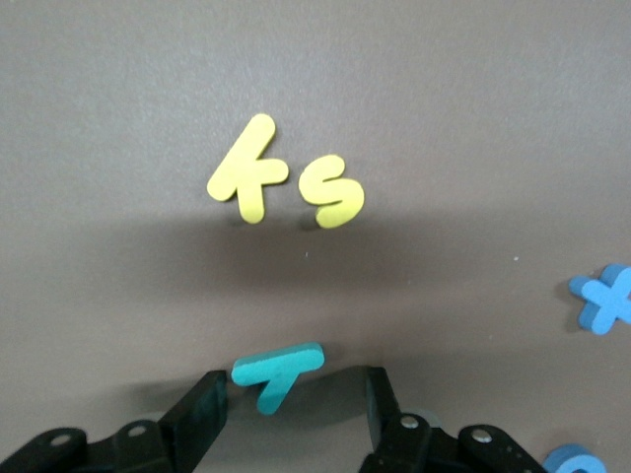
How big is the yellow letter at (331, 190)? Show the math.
Physical size ≈ 2.4 cm
Endpoints: (314, 160), (348, 220)
Size in pixels = √((348 − 314)² + (220 − 160)²) = 69 px
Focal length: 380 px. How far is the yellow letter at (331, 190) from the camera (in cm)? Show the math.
Depth = focal length × physical size ÷ size in pixels = 380 × 2.4 ÷ 69 = 13.2 cm
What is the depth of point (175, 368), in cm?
14.5
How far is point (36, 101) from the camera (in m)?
0.127
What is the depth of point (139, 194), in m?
0.135
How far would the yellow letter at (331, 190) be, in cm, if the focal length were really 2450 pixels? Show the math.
Depth = focal length × physical size ÷ size in pixels = 2450 × 2.4 ÷ 69 = 85.2 cm
